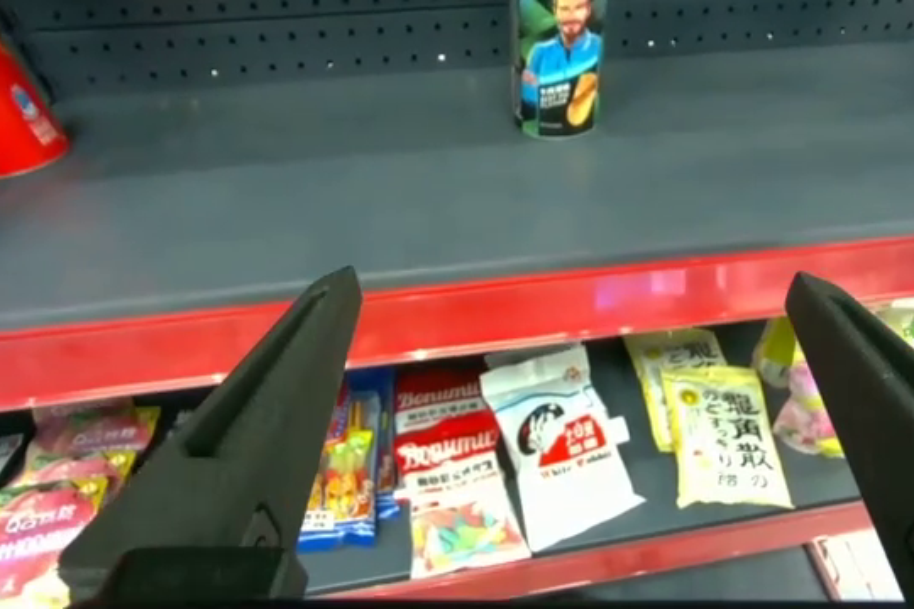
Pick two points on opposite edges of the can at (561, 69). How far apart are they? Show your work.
Real size ~ 6.1 cm
Edge pixels: (513, 69), (600, 69)
Apparent size = 600 - 513 = 87 px
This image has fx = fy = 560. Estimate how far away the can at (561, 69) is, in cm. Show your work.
Distance from the camera = focal length * real size / apparent size = 560 * 6.1 / 87 = 39.3 cm
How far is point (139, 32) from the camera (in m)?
0.47
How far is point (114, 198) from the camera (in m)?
0.37
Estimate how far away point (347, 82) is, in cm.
51.3
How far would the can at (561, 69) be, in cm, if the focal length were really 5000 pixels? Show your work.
Distance from the camera = focal length * real size / apparent size = 5000 * 6.1 / 87 = 350.6 cm
